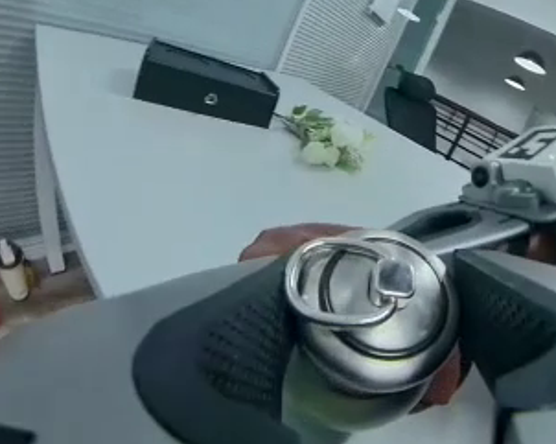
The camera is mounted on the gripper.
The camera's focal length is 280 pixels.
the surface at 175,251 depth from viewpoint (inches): 9.8
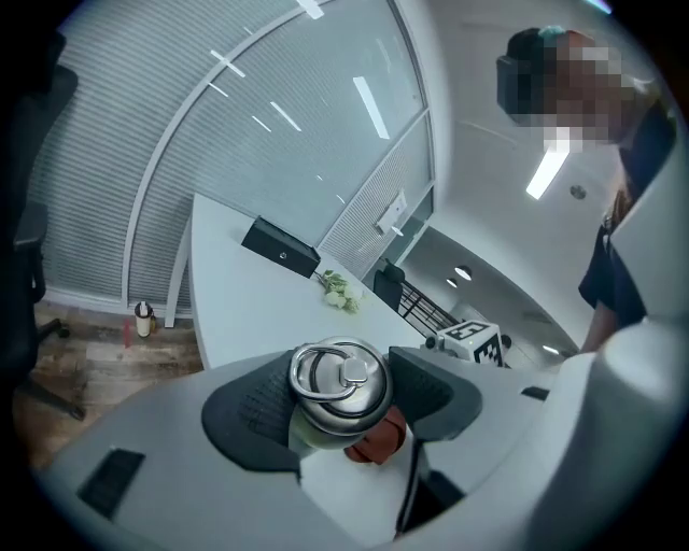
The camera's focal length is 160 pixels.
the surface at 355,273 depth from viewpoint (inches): 79.6
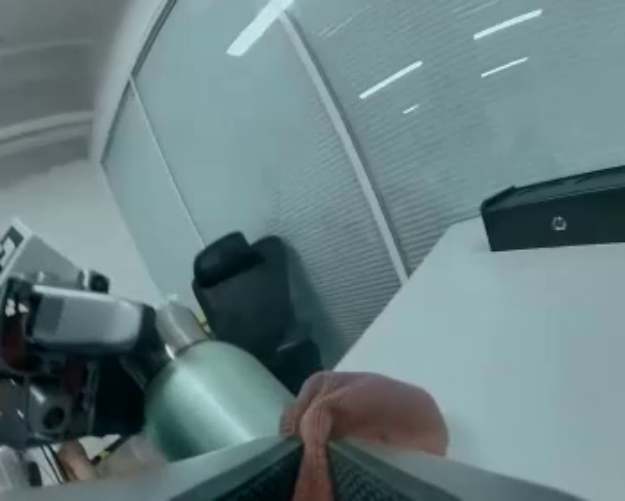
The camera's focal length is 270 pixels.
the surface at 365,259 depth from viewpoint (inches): 41.1
